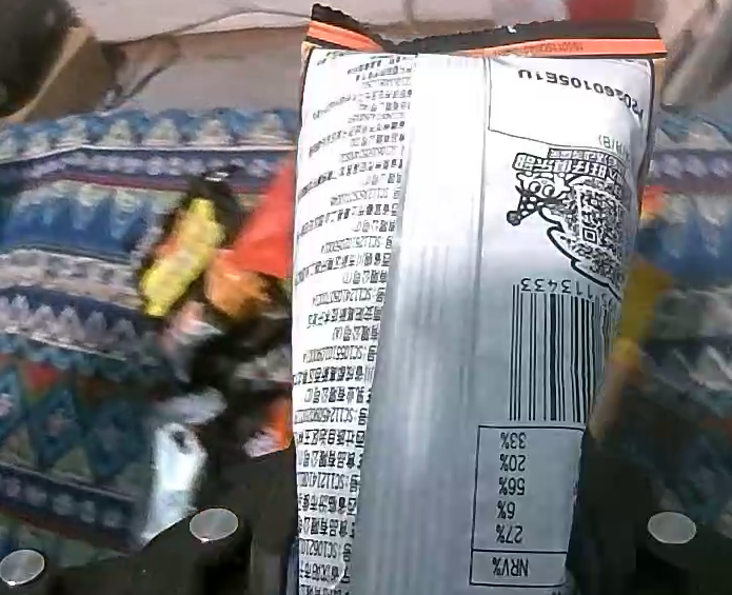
> Distance, the point at (649,555) to the point at (481,129)? Give it in meters. Digits only.
0.067
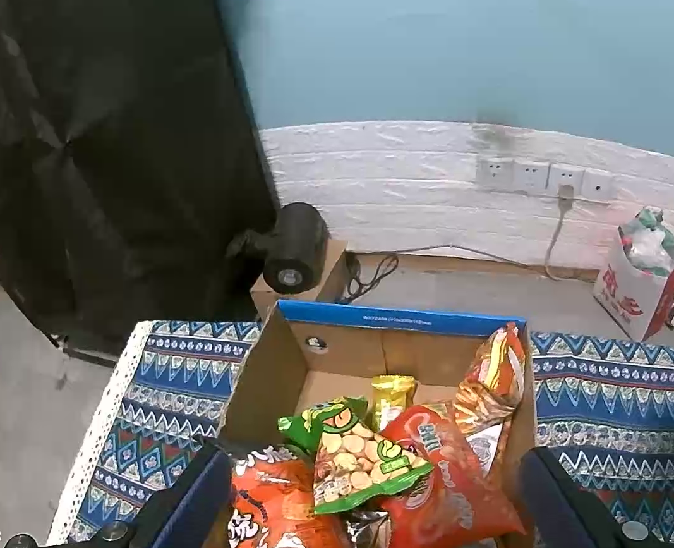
> Distance, the point at (266,493) to the point at (418,193)? Give it in meters. Digits only.
0.809
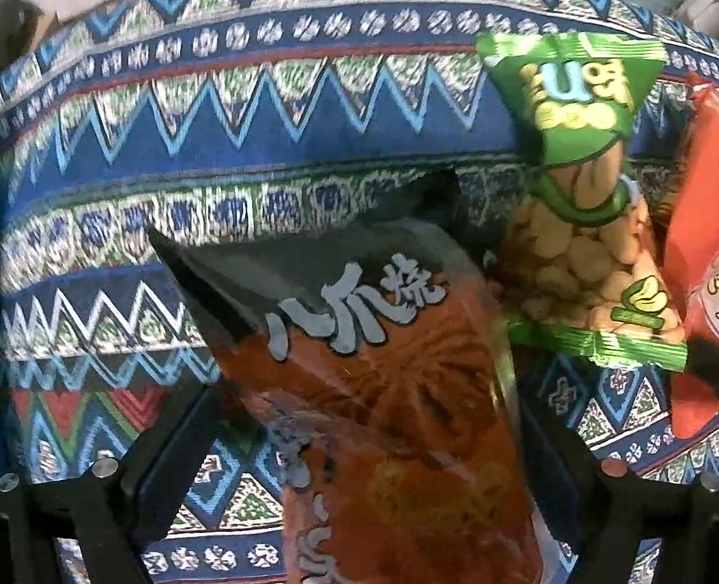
> Distance, the point at (578,477) to the point at (77,33)? Give it in meters. Digits only.
0.252
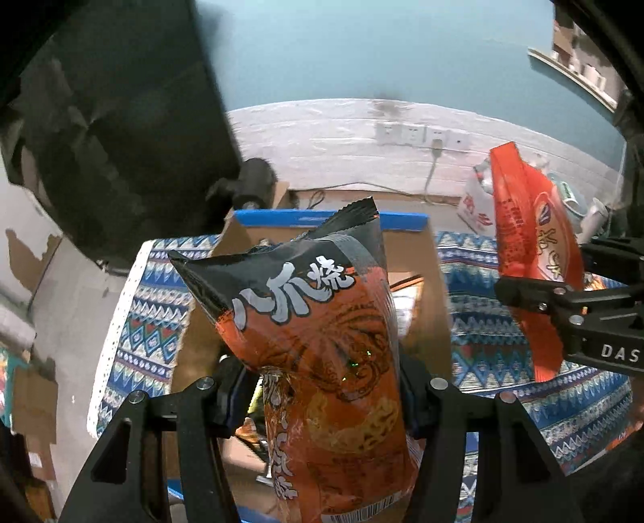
> Distance, the point at (124,385) to the point at (461,144)? Give it in meters. Digits only.
1.097
